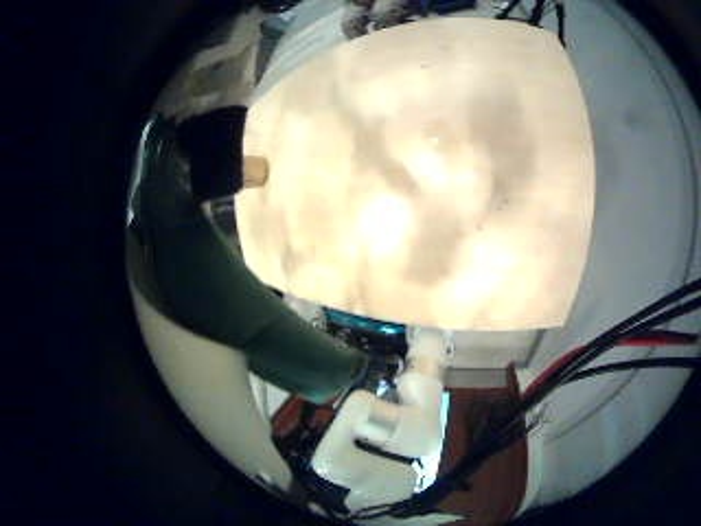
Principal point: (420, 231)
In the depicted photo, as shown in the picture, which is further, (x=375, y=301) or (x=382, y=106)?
(x=375, y=301)

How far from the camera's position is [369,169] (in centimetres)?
32.0

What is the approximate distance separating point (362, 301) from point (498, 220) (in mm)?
376

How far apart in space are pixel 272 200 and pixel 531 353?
1.99 m

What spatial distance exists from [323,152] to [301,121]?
146mm

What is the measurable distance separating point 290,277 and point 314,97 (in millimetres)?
556

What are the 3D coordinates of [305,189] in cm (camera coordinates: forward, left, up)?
(36.4, 30.1, 10.9)

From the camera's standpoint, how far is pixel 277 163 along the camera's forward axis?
1.221ft

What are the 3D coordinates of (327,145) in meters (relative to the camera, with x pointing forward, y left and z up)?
(0.328, 0.222, 0.203)

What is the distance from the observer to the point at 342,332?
1.708ft

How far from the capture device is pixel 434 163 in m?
0.29

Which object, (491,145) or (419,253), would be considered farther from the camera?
(419,253)

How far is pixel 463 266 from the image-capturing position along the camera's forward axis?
322 mm

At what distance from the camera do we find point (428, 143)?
0.941 ft

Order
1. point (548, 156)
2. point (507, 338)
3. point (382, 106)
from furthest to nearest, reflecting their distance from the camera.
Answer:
point (507, 338) → point (382, 106) → point (548, 156)

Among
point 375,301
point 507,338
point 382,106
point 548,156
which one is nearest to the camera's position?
point 548,156

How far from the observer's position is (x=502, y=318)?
0.33m

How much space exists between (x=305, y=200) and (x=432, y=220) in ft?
1.10

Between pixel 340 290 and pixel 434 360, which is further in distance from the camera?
pixel 340 290

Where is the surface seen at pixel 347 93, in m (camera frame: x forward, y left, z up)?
(0.292, 0.175, 0.327)

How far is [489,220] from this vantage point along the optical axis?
11.57 inches

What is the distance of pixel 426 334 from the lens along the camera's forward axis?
37.2 cm

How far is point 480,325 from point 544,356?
1.26m
